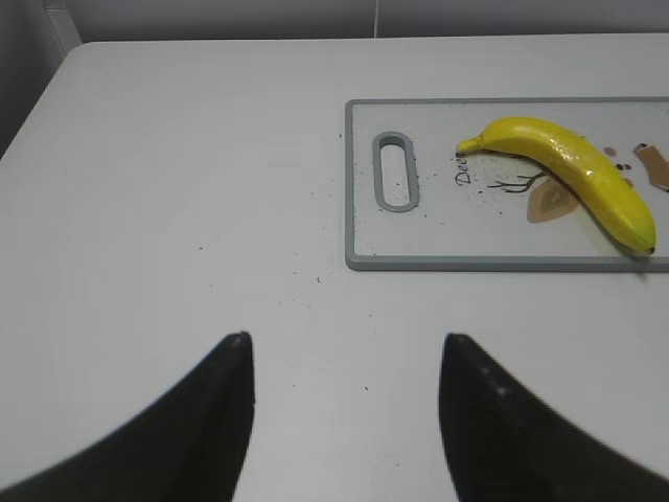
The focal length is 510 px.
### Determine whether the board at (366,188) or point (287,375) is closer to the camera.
Point (287,375).

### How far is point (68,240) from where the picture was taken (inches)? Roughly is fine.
17 in.

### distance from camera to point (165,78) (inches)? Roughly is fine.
24 in.

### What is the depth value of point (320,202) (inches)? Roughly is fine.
18 in.

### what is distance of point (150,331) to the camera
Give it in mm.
385 mm.

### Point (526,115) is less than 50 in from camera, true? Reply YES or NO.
YES.

